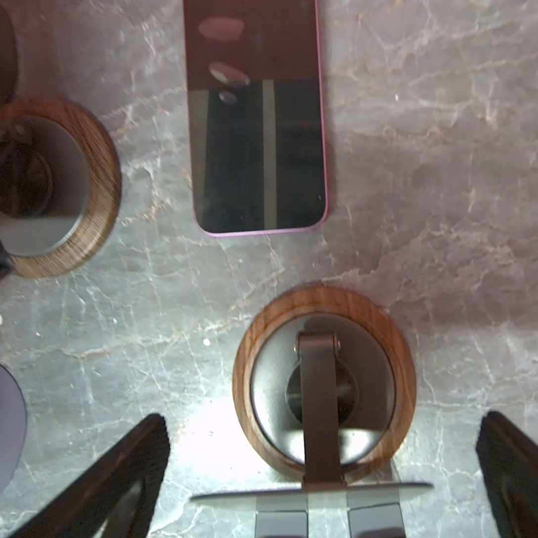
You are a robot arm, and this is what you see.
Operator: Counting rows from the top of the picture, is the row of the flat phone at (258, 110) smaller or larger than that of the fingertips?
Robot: The row number is smaller for the flat phone at (258, 110).
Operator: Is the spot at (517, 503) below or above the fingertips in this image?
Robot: The spot at (517, 503) appears below the fingertips in the image.
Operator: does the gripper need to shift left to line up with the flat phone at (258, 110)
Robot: yes
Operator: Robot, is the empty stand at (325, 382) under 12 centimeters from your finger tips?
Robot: yes
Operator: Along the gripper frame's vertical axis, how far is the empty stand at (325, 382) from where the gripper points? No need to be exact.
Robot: It's 0.04 meters down in the gripper's frame.
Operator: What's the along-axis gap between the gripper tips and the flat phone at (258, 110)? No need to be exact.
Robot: That'd be 0.12 meters.
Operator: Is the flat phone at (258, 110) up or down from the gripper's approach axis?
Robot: Shift up.
